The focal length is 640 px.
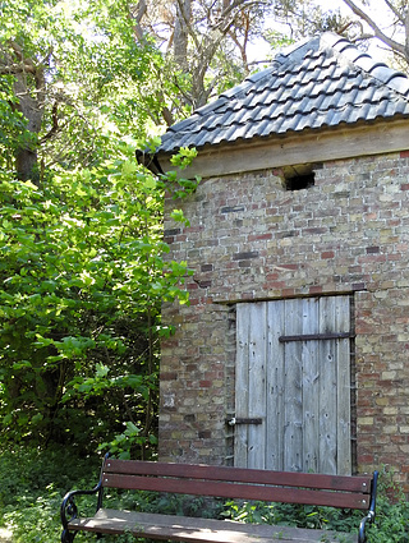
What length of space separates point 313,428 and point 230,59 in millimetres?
12302

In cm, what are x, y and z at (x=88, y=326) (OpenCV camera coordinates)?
(-151, 72, 840)

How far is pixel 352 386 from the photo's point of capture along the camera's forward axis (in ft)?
20.0

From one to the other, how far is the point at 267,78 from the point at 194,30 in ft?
27.3

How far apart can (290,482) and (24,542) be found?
2.92m

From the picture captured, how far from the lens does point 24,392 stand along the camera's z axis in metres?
9.40

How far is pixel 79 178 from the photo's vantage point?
7.30 m

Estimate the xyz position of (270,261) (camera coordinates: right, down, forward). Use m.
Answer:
(0.69, -0.11, 6.67)

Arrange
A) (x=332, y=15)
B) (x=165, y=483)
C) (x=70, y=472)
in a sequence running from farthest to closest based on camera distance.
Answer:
(x=332, y=15), (x=70, y=472), (x=165, y=483)

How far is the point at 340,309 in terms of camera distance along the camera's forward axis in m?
6.31

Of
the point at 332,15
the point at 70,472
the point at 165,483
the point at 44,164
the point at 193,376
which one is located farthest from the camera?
the point at 332,15

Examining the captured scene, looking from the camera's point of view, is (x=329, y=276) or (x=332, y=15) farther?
(x=332, y=15)

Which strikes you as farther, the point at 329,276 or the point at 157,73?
the point at 157,73

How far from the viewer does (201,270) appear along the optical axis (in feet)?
23.1

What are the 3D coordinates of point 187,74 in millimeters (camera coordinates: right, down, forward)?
(-338, -3963, 13074)

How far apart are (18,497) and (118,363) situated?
80.8 inches

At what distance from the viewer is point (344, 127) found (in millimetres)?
6436

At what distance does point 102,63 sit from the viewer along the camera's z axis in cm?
1167

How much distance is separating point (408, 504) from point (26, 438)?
22.9ft

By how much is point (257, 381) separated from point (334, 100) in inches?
123

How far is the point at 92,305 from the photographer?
7.14 metres

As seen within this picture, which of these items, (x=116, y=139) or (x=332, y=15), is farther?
(x=332, y=15)

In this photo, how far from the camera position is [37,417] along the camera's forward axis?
8.16m
